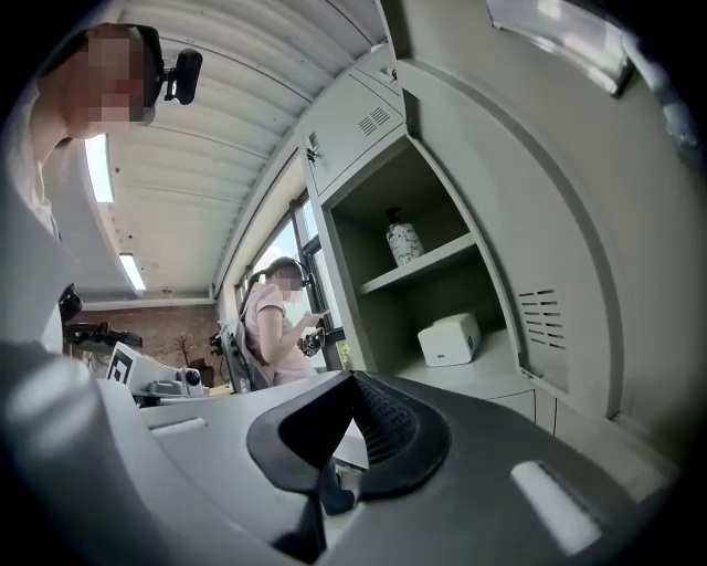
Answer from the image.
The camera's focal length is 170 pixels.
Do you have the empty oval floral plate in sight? no
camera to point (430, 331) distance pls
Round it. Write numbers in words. twelve inches
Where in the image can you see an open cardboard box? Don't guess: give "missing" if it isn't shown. missing
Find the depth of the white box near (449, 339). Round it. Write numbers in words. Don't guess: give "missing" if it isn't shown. eleven inches
